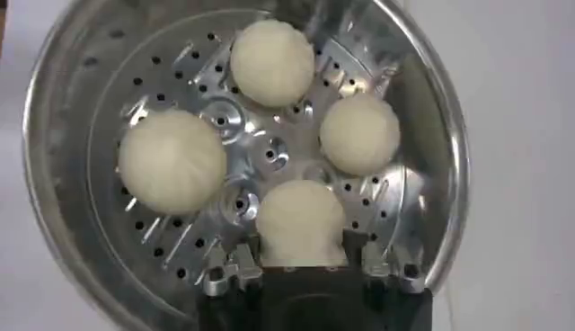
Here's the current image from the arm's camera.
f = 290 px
Less than 120 mm between the lens and the spot at [258, 40]? (yes/no)

no

Tell me if the spot at [419, 90] is beyond 200 mm from the camera. (yes/no)

yes

I want to know how far the spot at [393, 183] is from the camera. Roughly is fine.

As far as I can tell, the spot at [393, 183] is 278 mm from the camera.

What depth would a depth sensor at the camera report for the spot at [497, 98]? Roughly is fine.

In camera coordinates, the spot at [497, 98] has a depth of 405 mm.

The spot at [497, 98] and the spot at [281, 111]: distance? Roughly is fine.

The distance from the spot at [497, 98] to the spot at [281, 111] is 331 mm.

Please compute the straight-line distance between the spot at [419, 90] and the spot at [442, 151]. Roughly is fine.

The estimated distance from the spot at [442, 151] to the spot at [419, 90] is 58 mm.

Estimate the real-world distance between the spot at [393, 183] and the spot at [293, 40]. Roughly is fine.

A straight line from the spot at [393, 183] to the spot at [293, 40] would be 158 mm long.

Which object lies further away from the lens, the spot at [281, 111] or the spot at [293, 40]?

Of the pair the spot at [281, 111] and the spot at [293, 40], the one farther out is the spot at [281, 111].

